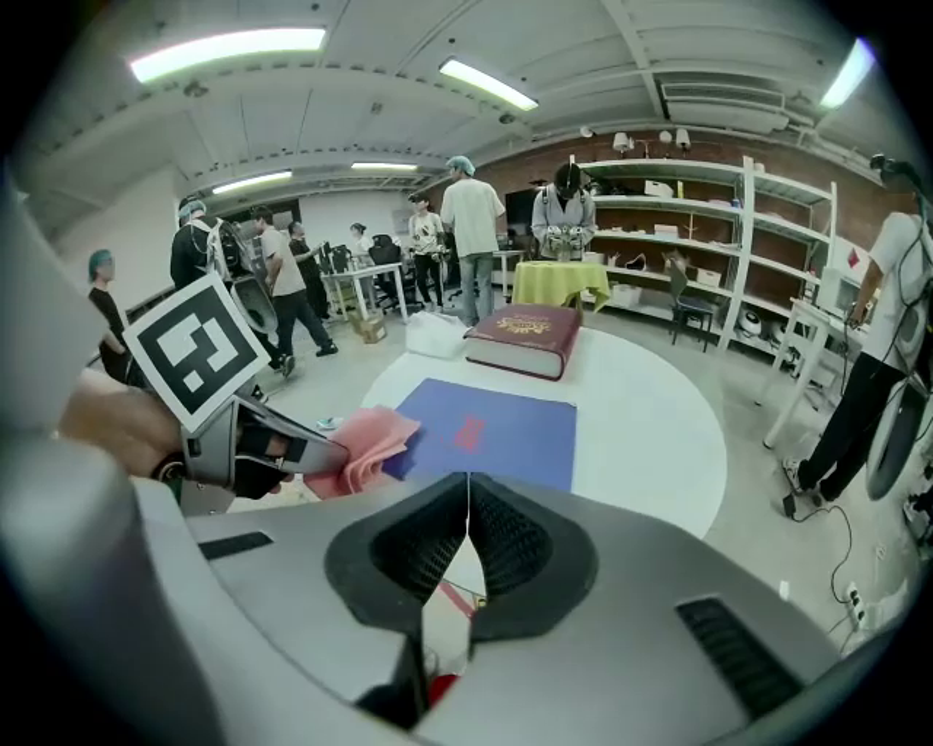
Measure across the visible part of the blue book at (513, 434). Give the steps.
True size: about 16.6 cm
Edges: (420, 428), (574, 439)
Apparent size = sqrt((574 - 420)^2 + (439 - 428)^2) = 154 px
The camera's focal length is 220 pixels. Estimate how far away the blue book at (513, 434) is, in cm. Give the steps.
Distance from the camera = focal length * true size / apparent size = 220 * 16.6 / 154 = 23.7 cm
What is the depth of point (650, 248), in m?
1.992
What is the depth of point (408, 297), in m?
3.557
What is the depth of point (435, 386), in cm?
30.8
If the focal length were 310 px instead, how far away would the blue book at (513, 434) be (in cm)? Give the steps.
Distance from the camera = focal length * true size / apparent size = 310 * 16.6 / 154 = 33.4 cm
